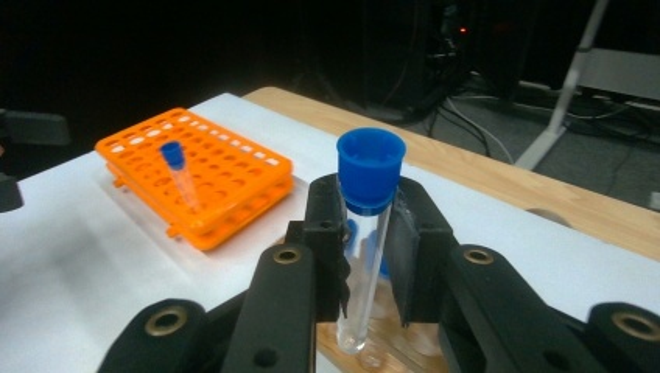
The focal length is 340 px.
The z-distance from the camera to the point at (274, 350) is 4.7 cm.
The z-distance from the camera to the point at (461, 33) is 187.5 cm.
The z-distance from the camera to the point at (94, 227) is 37.1 cm.
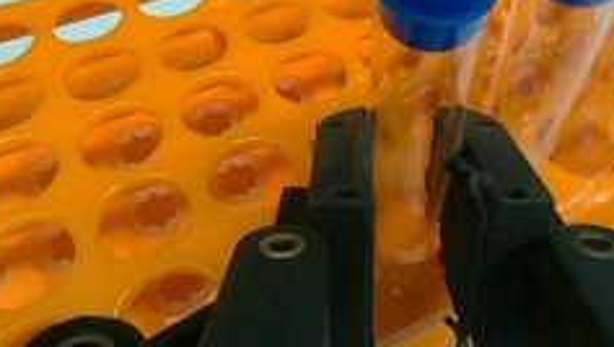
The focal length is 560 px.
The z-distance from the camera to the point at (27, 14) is 15.5 cm.
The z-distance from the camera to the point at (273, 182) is 12.3 cm.
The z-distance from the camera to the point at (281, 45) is 14.3 cm.
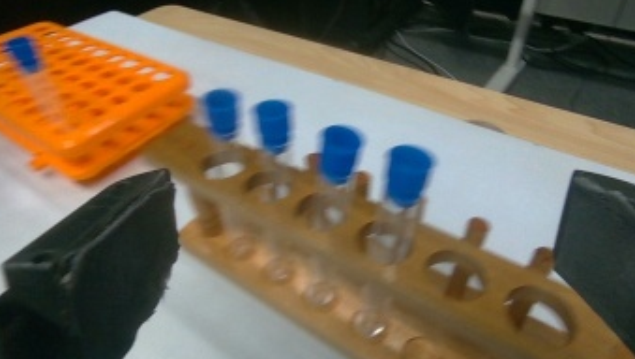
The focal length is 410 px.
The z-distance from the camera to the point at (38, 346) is 5.9 cm.
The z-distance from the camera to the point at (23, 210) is 30.6 cm.
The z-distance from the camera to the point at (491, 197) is 29.4 cm.
